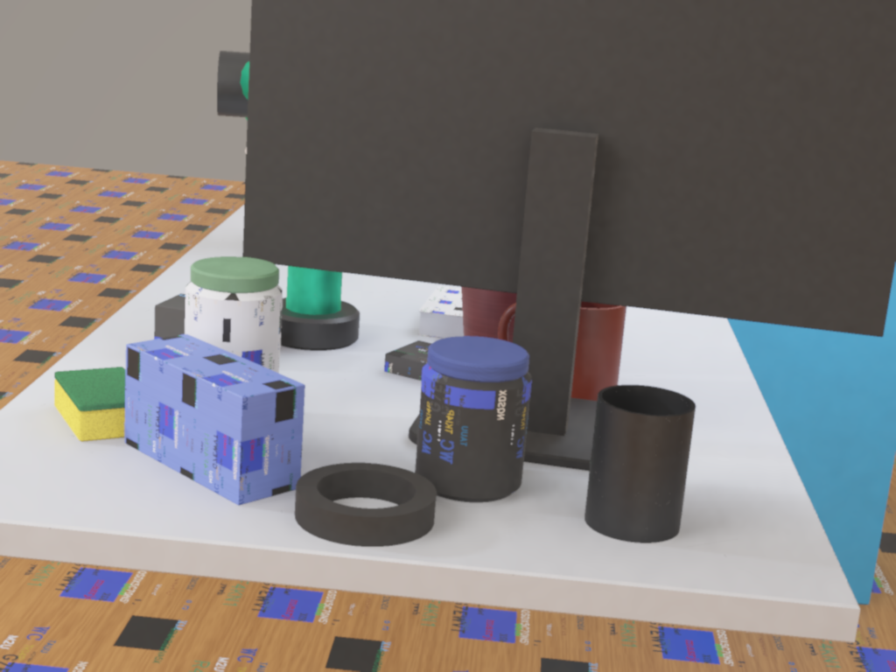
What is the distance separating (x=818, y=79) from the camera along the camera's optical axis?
116.8 centimetres

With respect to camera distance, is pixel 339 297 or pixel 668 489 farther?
pixel 339 297

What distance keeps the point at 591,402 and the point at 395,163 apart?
307 mm

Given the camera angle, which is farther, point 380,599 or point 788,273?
point 380,599

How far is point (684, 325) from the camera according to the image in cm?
171.2

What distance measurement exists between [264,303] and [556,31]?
341 millimetres

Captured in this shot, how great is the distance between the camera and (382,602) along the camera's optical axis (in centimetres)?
229.2

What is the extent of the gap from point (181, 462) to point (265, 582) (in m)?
0.156

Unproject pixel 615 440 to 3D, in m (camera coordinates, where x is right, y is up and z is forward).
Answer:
(0.127, -0.079, 1.060)

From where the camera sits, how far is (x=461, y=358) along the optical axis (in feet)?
3.620

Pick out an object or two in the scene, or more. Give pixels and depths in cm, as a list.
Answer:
- jar [473, 418]: 109.9 cm
- sponge [92, 402]: 118.8 cm

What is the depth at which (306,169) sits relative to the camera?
1273mm

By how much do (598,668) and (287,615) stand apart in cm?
49.6

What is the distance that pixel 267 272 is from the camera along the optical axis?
3.949 feet

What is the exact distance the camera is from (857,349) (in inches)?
90.29

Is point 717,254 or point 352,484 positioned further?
point 717,254

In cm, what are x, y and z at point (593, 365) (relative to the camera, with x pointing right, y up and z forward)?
(14.3, -2.9, 137.4)

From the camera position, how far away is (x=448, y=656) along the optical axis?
2.136m
